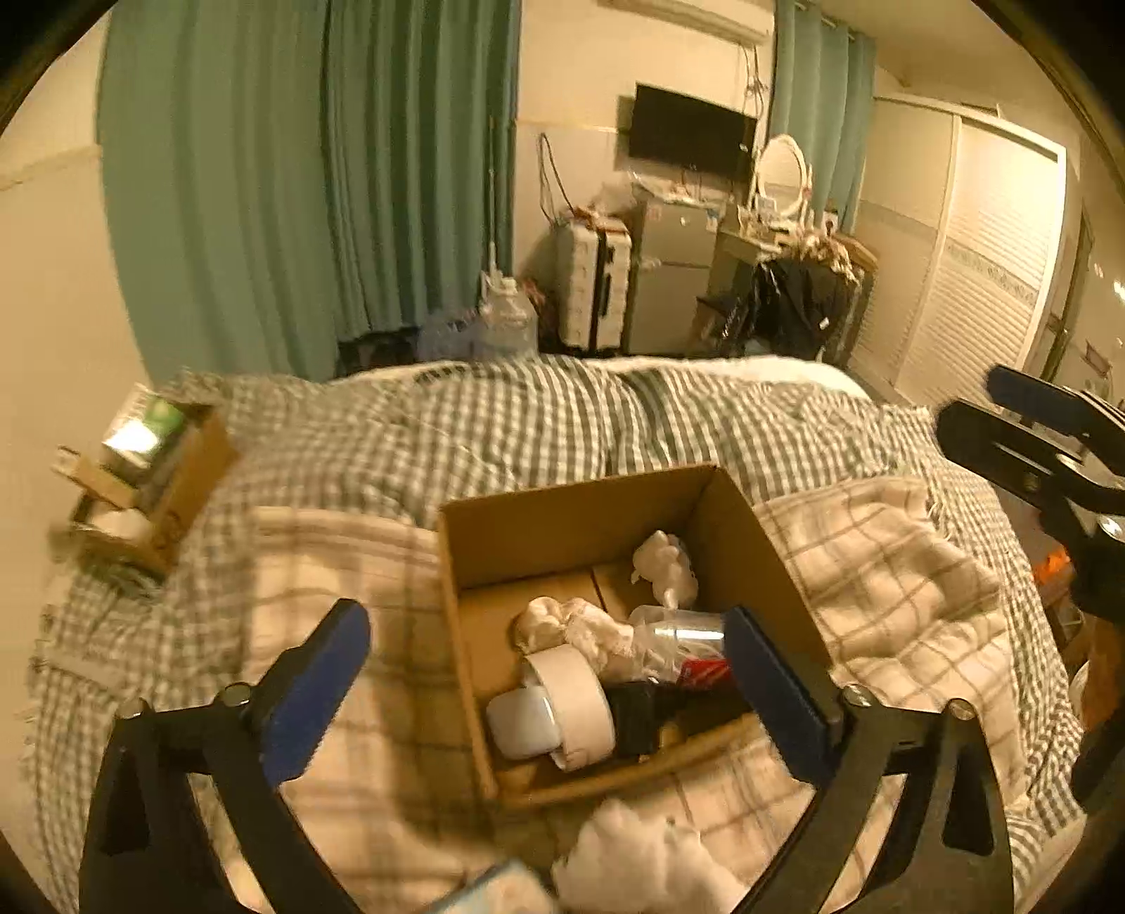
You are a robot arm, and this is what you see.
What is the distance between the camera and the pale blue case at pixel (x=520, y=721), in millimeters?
226 mm

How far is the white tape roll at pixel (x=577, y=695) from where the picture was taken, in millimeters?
219 mm

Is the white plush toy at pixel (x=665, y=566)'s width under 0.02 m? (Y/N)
N

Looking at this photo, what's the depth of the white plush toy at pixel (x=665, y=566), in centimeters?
32.9 cm

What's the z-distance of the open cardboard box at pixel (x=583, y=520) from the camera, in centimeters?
31.7 cm

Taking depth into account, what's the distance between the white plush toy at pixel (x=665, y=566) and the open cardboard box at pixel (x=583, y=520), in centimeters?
7.8 cm

